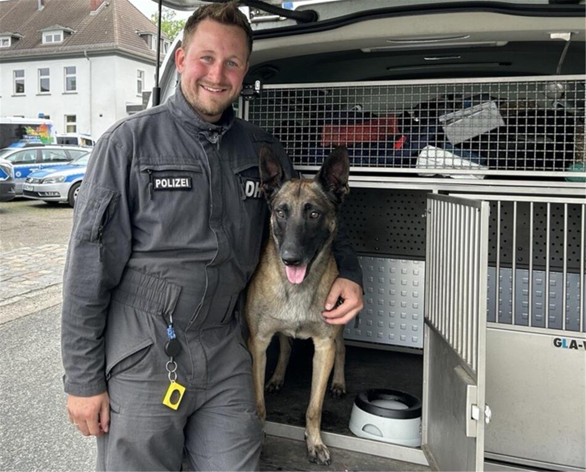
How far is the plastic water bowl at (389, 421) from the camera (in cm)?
239.1
